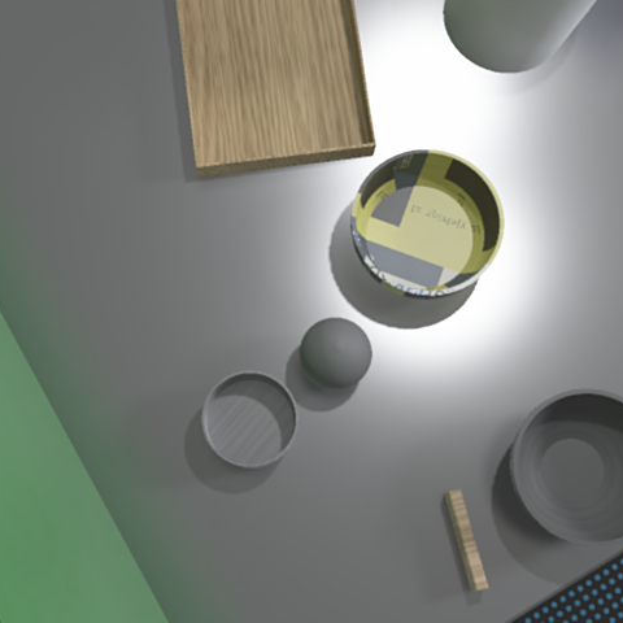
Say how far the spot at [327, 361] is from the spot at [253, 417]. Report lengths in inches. 2.3 inches
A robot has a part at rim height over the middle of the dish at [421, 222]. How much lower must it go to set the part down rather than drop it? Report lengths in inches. 1.3 inches
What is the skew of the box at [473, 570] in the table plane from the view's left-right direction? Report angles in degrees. 76°
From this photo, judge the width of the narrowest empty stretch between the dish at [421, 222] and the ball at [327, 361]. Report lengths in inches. 1.0 inches
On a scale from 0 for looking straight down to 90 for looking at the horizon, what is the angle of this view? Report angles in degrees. 12°
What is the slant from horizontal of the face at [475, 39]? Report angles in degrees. 86°
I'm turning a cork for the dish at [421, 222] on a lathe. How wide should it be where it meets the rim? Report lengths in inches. 3.1 inches
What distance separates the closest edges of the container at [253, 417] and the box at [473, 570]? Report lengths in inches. 3.4 inches
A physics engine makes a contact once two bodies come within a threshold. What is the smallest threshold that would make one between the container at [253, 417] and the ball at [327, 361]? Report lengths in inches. 0.5 inches
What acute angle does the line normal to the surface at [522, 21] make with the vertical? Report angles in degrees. 87°
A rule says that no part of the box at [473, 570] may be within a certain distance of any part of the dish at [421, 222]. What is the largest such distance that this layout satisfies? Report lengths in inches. 4.1 inches
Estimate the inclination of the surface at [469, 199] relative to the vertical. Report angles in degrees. 26°
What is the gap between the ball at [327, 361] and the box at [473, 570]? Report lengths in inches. 3.0 inches
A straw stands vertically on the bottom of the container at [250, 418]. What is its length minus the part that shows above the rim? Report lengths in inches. 0.9 inches
